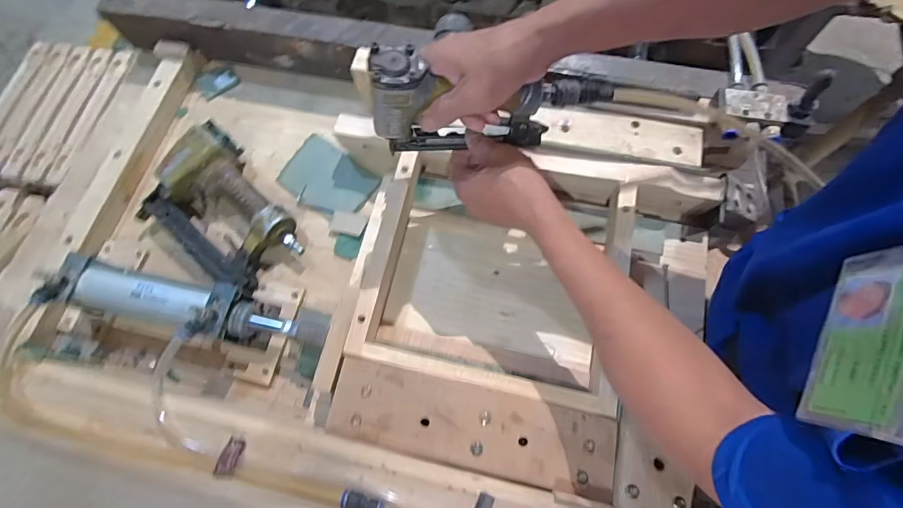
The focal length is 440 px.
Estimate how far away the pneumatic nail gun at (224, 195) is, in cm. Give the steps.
Edge pixels: (182, 134), (302, 253)
True size: about 22.1 cm
Apparent size = sqrt((302 - 182)^2 + (253 - 134)^2) = 169 px
Depth = focal length * true size / apparent size = 440 * 22.1 / 169 = 57.5 cm
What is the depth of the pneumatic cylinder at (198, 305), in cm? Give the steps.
Edge pixels: (52, 277), (328, 332)
True size: about 32.9 cm
Apparent size = sqrt((328 - 52)^2 + (332 - 277)^2) = 281 px
Depth = focal length * true size / apparent size = 440 * 32.9 / 281 = 51.5 cm
